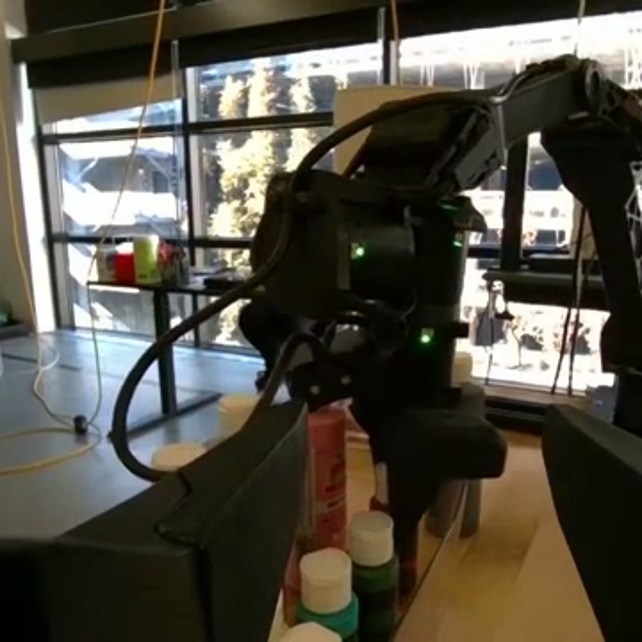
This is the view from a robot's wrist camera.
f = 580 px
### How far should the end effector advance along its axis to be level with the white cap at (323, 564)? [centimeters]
14.6

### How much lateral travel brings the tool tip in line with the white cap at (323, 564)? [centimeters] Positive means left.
3.6

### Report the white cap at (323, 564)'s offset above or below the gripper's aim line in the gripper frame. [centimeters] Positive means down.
16.6

